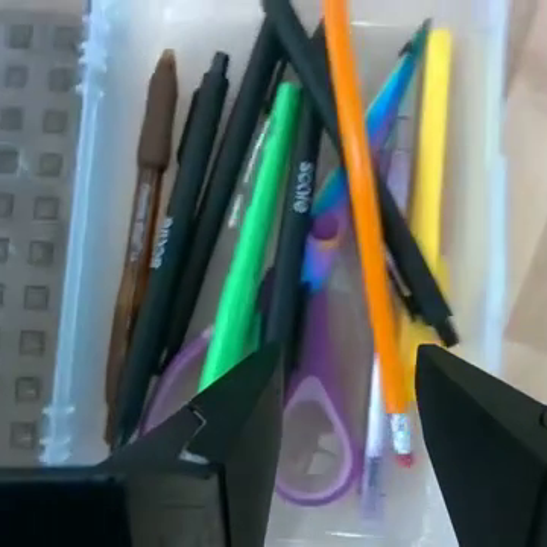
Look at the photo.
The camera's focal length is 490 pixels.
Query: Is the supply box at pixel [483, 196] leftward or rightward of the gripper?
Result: right
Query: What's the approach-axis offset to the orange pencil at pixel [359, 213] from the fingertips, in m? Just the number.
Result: 0.063
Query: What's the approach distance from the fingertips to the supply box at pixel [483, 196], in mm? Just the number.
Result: 95
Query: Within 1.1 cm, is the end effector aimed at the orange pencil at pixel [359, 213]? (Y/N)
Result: N
